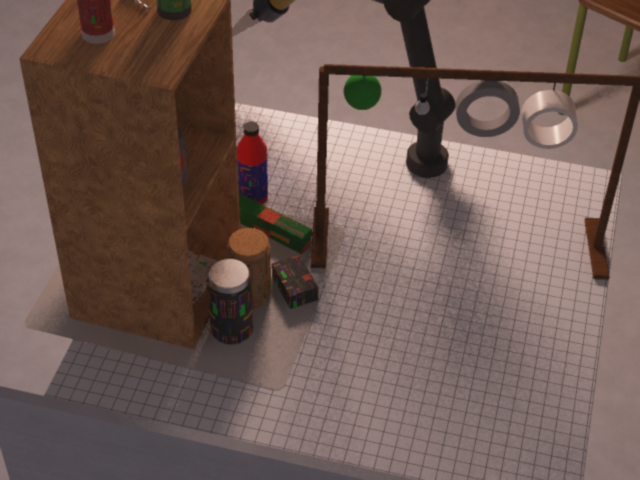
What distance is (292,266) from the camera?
234.6 centimetres

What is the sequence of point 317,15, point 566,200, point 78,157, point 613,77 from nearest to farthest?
point 78,157, point 613,77, point 566,200, point 317,15

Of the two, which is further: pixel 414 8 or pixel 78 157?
pixel 414 8

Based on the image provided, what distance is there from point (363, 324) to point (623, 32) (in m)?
2.493

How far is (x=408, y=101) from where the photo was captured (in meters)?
4.116

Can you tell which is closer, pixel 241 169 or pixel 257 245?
pixel 257 245

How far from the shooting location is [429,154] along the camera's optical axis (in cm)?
255.2

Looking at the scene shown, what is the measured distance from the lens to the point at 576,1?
453.2 centimetres

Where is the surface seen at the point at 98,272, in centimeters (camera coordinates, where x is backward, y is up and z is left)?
(-217.5, -5.7, 38.7)

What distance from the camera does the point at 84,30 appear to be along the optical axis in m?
1.887

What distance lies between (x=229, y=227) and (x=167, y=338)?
25.4cm

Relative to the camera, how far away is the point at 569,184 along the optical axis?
257.3 centimetres

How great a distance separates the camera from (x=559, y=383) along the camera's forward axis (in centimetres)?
221.0

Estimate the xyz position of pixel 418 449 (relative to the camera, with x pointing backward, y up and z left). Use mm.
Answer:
(-2107, -355, -167)

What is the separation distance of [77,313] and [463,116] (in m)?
0.786

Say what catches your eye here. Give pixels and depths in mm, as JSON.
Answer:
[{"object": "jar", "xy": [230, 301], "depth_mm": 2167}]

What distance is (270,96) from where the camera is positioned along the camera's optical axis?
412.2 cm

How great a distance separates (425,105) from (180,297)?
0.544 meters
